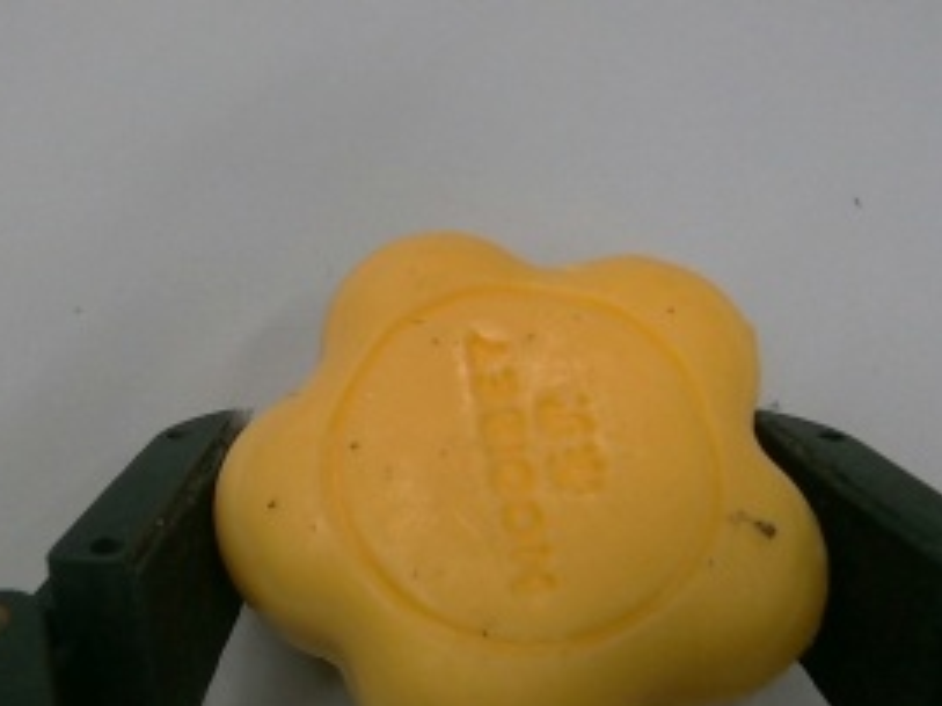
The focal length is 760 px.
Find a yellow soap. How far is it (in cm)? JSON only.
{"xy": [519, 530], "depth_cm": 6.7}
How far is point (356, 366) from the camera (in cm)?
7.6
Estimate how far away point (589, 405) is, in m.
0.072
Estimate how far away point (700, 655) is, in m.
0.067
